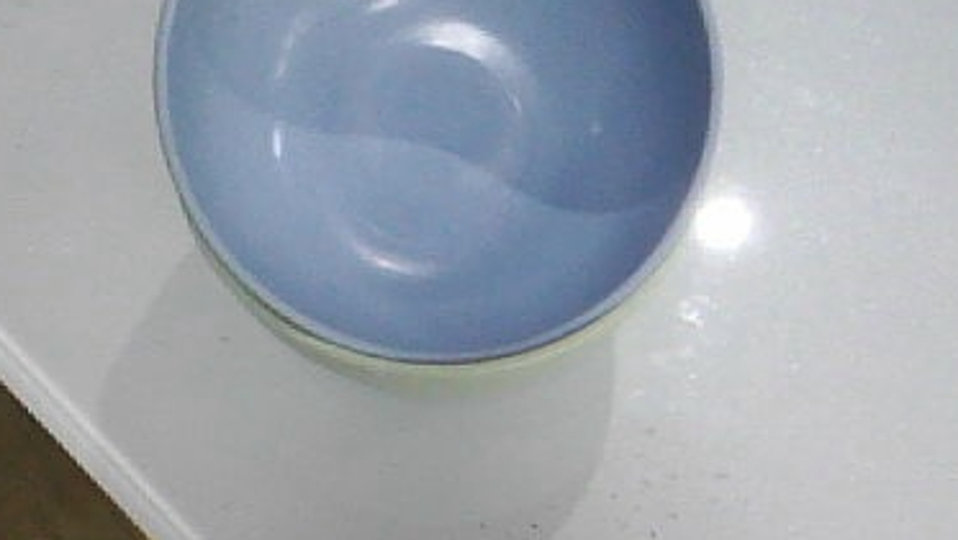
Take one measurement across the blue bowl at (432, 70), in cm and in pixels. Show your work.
Real span ~ 13.3 cm
Edges: (157, 113), (707, 113)
Span in the image = 707 - 157 = 550 px
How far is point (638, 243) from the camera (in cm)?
31.7
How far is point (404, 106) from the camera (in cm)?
35.6
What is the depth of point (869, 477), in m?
0.348
